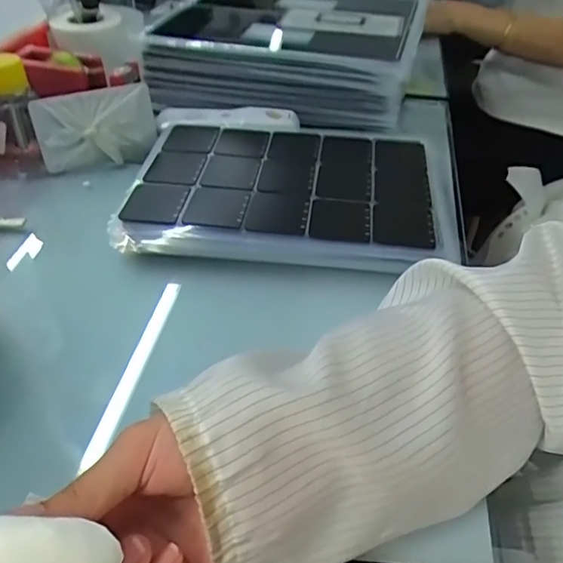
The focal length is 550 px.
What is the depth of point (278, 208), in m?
0.500
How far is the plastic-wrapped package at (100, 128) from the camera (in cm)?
55.8
